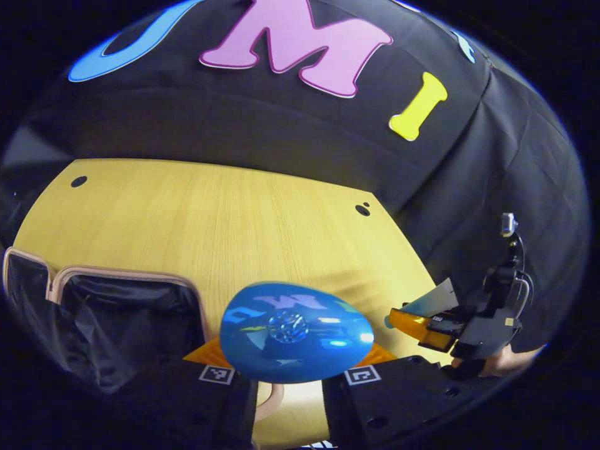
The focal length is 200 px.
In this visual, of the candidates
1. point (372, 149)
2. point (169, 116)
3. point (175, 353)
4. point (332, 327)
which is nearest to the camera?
point (332, 327)

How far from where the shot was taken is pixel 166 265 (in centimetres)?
27.0

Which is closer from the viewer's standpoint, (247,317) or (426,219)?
(247,317)

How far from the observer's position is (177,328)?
200mm

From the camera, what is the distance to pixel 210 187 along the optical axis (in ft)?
1.48

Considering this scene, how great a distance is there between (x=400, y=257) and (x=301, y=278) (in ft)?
1.05

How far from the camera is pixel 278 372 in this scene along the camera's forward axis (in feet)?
0.19

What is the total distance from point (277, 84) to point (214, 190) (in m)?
0.32

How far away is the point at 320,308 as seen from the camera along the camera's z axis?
0.07m

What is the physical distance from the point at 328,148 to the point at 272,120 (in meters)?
0.18

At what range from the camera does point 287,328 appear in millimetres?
65

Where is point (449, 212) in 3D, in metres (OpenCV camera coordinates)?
(0.632, -0.066, 0.680)

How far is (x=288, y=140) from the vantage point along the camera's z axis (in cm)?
48.4

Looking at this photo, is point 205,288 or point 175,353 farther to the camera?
point 205,288

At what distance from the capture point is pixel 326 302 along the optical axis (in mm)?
77

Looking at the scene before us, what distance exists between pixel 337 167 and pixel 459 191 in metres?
0.55

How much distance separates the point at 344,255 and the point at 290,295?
14.69 inches

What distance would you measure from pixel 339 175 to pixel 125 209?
1.995 feet

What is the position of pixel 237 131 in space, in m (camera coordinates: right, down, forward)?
(-0.151, -0.259, 0.428)

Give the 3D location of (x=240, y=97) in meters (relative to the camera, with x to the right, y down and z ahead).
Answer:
(-0.128, -0.317, 0.345)

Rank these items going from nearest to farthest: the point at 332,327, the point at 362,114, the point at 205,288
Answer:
the point at 332,327 < the point at 205,288 < the point at 362,114

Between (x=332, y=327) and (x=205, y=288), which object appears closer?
(x=332, y=327)

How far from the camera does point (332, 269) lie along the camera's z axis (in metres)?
0.39
